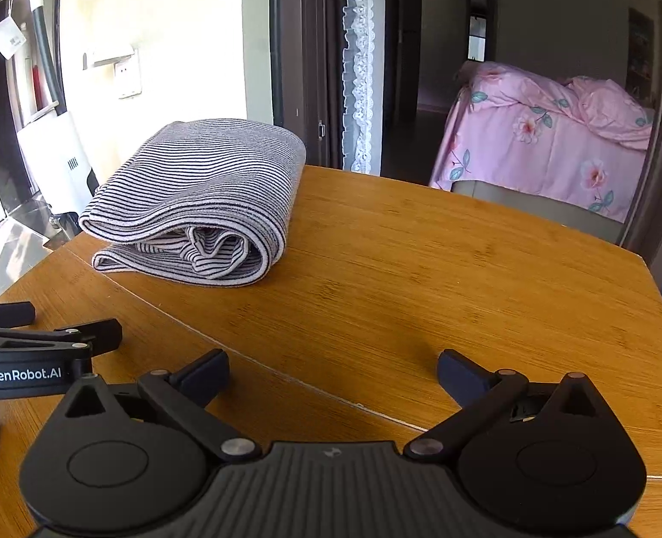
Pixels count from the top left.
Please compute the straight-line distance between the surface at column 399, row 235 and the surface at column 167, row 368. I need it in cm.
19.4
Please compute the straight-line distance between the surface at column 489, row 45 and the surface at column 562, row 351. I need it in cm.
337.1
Please compute the straight-line distance between the surface at column 189, row 332 and the surface at column 334, row 103. I need it in cm.
66.7
I need to know: is the surface at column 399, row 235 nearer the camera than the surface at column 489, row 45 is? (yes/no)
Yes.
